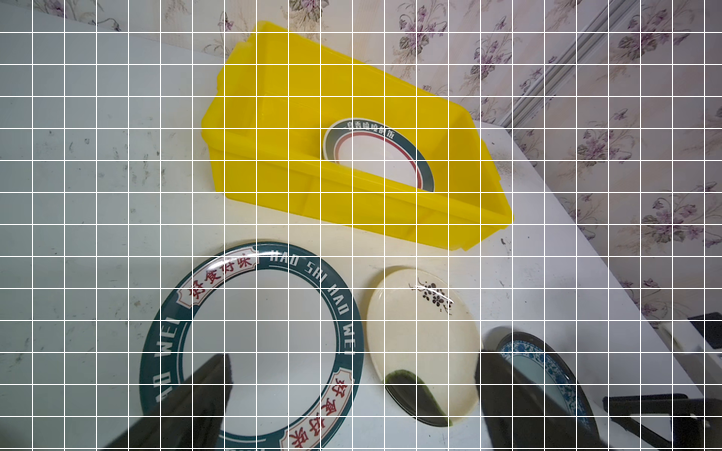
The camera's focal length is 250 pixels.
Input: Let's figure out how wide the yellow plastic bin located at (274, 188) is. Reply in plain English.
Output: I'd say 35.6 cm.
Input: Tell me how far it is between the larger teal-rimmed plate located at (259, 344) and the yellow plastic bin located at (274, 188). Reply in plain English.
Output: roughly 14.7 cm
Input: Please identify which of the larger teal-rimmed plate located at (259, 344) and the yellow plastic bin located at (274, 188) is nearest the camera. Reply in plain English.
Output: The closer one is the larger teal-rimmed plate.
